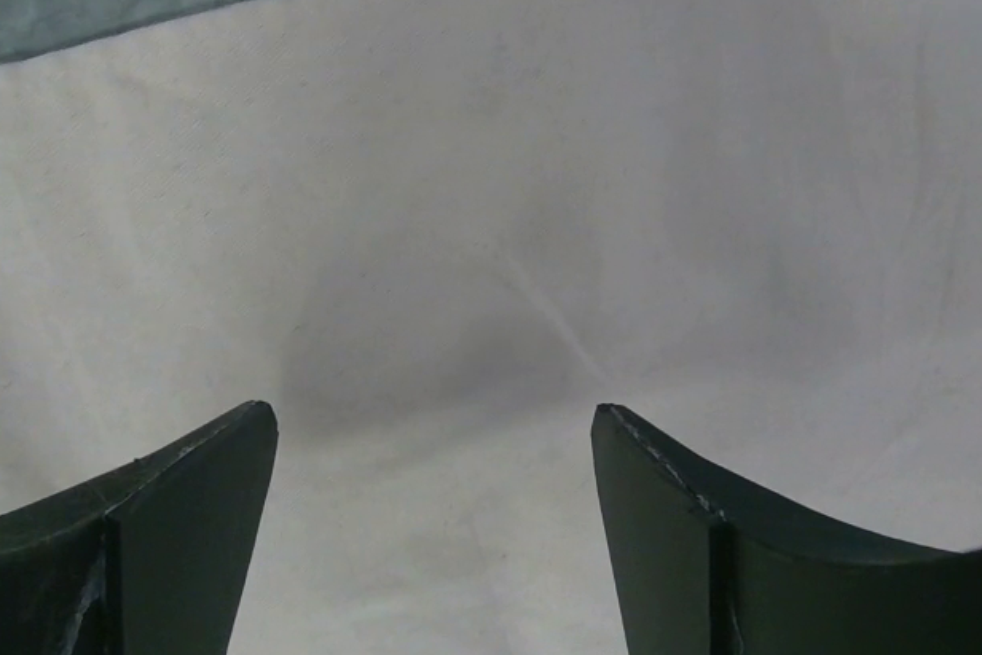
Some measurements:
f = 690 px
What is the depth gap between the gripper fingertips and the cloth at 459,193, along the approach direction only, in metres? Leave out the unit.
0.044
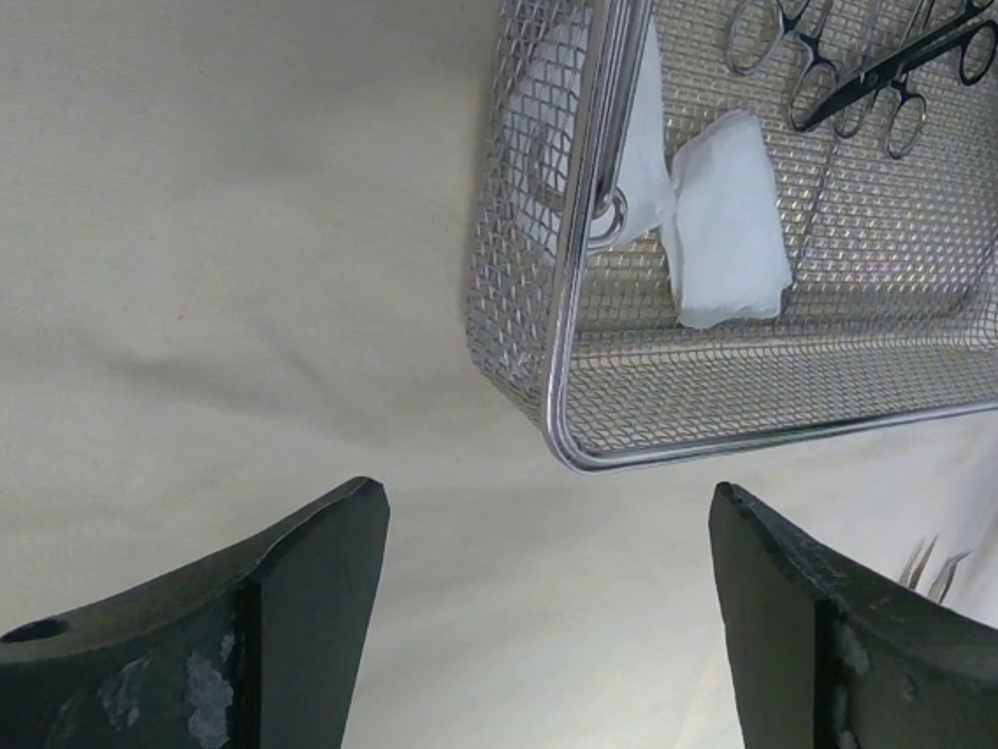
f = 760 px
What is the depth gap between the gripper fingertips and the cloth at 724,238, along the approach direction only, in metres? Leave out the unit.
0.146
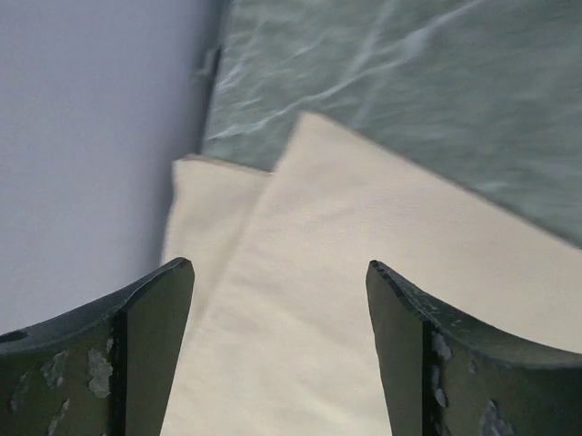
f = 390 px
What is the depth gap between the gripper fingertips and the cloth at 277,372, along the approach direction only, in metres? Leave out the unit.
0.019
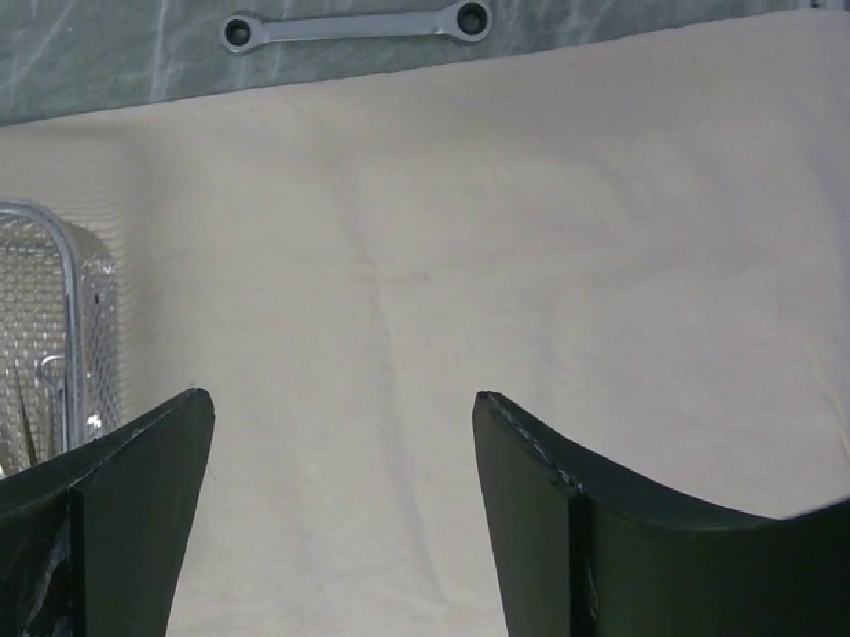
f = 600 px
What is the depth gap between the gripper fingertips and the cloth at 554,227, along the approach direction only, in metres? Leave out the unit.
0.171
